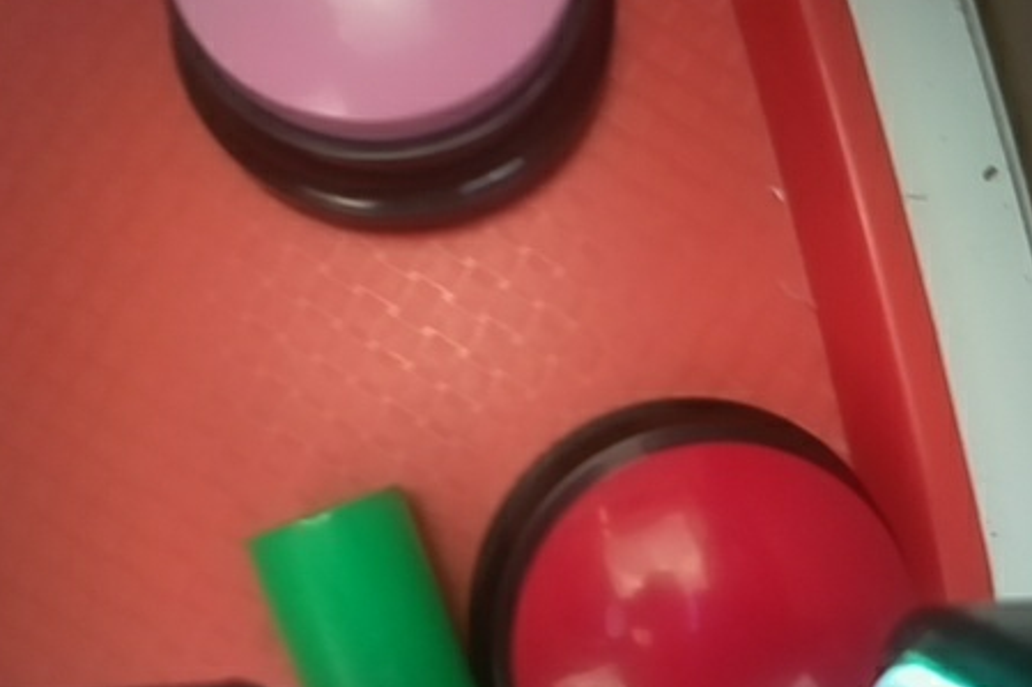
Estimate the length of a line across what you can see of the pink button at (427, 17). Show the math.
Actual size ≈ 6.5 cm
Endpoints: (182, 17), (561, 17)
Size in pixels = 561 - 182 = 379 px
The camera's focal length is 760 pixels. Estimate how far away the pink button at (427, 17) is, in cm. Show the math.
Distance from the camera = focal length × actual size / size in pixels = 760 × 6.5 / 379 = 13.0 cm
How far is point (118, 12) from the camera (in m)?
0.150
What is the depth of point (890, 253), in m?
0.145
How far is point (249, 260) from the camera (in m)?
0.153
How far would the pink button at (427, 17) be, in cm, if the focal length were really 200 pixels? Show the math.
Distance from the camera = focal length × actual size / size in pixels = 200 × 6.5 / 379 = 3.4 cm
